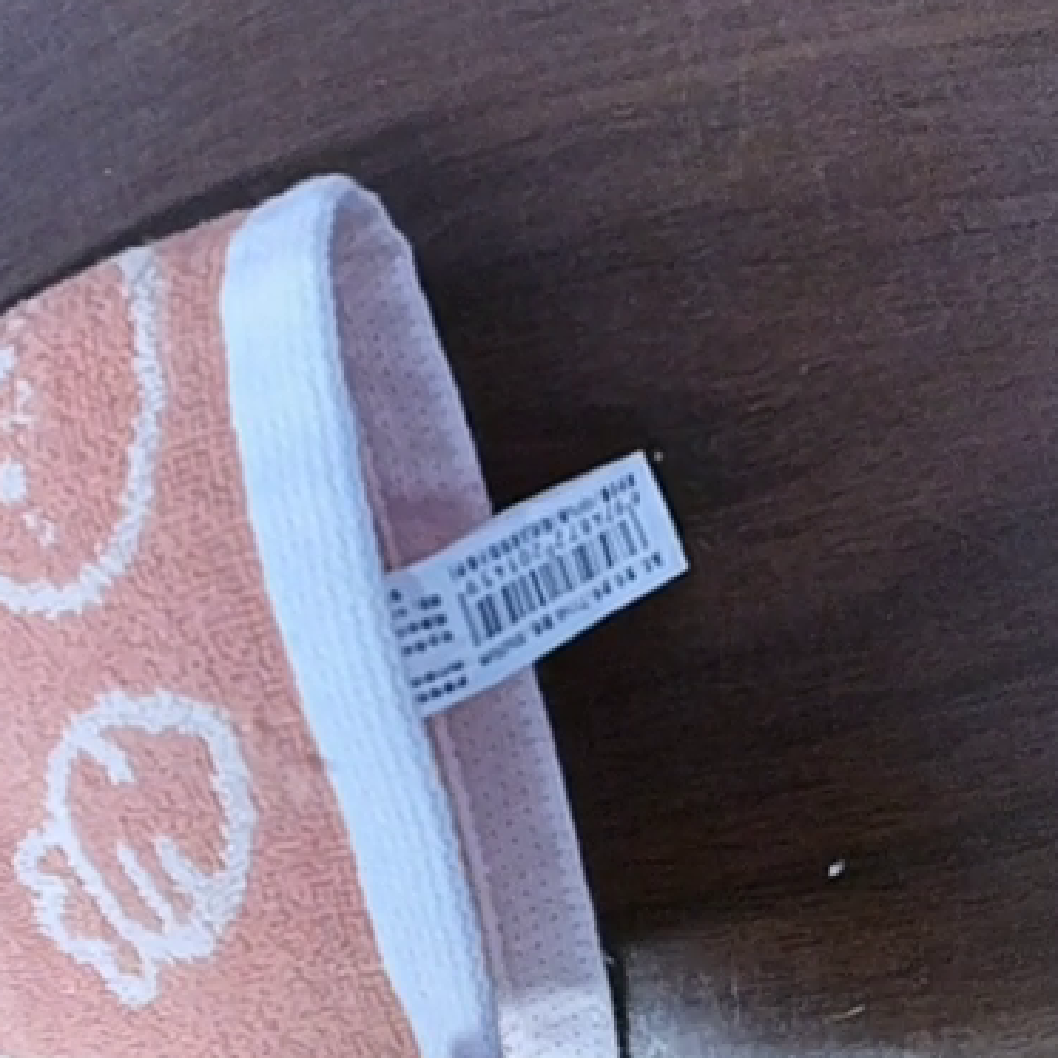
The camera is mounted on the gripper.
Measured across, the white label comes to 1.5 cm.
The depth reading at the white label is 9.9 cm.
